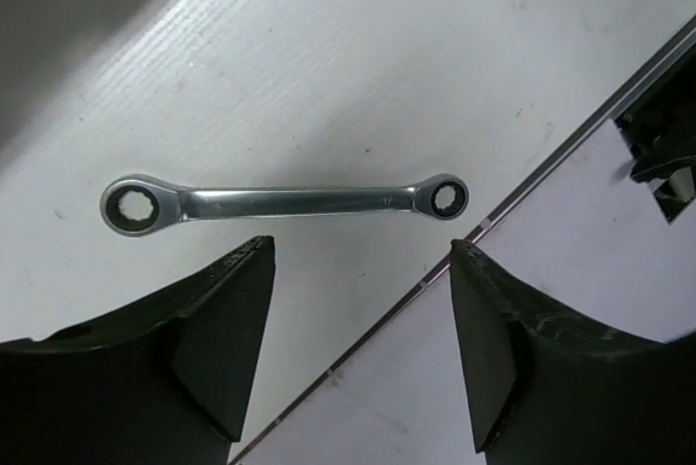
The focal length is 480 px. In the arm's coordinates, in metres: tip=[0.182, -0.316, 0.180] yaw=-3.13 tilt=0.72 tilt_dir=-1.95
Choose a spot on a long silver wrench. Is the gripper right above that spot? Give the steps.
Long silver wrench: at (284, 198)
Going straight down, the gripper lands at: (290, 165)
Error right in the image ~ -0.005 m
Error up in the image ~ -0.021 m
Image right, in the arm's axes = (cos(yaw), sin(yaw)) = (cos(-3.13), sin(-3.13)) = (-1.000, -0.012)
Image up, in the arm's axes = (-sin(yaw), cos(yaw)) = (0.012, -1.000)
Move = error right * image right + error up * image up = -0.005 * (-1.000, -0.012) + (-0.021) * (0.012, -1.000) = (0.005, 0.021) m
New position = tip + move = (0.182, -0.316) + (0.005, 0.021) = (0.187, -0.295) m
Distance to move = sqrt(0.005**2 + 0.021**2) = 0.022 m
Lined up (within 0.02 m)? 0.022 >= 0.02, so no
